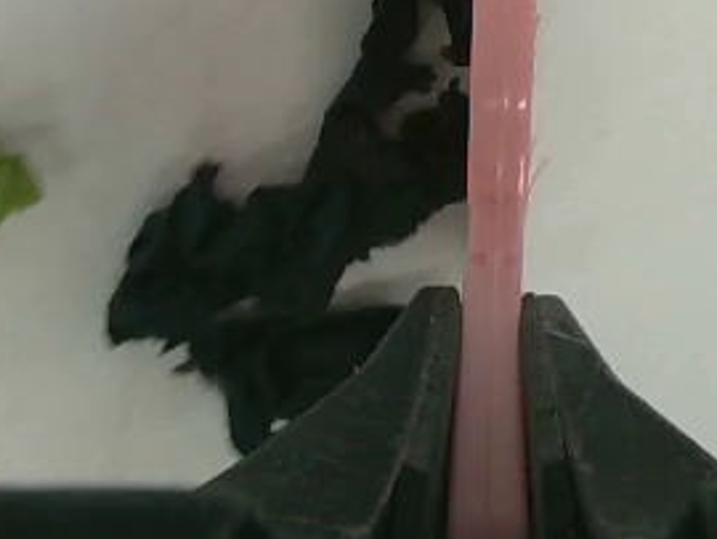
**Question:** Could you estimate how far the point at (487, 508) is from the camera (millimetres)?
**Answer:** 106 mm

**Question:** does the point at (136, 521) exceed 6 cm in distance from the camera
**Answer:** no

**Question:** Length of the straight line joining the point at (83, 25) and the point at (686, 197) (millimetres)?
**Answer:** 190 mm

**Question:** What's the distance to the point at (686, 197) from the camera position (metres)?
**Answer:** 0.323 m

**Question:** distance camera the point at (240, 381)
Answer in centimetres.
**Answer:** 25.7 cm

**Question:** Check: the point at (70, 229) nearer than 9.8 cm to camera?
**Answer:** no

